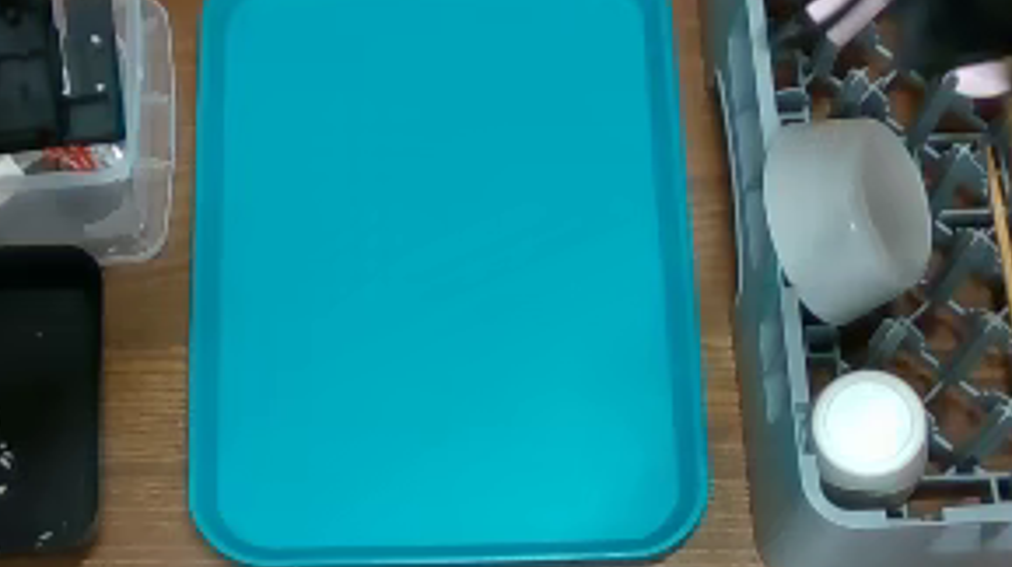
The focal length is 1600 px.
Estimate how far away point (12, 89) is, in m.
0.65
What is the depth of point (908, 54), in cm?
65.3
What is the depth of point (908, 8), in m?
0.65
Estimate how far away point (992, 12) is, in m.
0.62
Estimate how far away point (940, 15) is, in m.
0.65
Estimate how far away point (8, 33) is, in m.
0.65
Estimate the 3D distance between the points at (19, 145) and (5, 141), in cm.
0.9
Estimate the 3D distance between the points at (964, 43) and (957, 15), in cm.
1.2
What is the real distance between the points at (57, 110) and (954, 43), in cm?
36.4
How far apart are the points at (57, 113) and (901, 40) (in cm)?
34.5
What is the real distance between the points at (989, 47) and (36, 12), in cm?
38.8
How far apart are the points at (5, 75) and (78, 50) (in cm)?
3.5
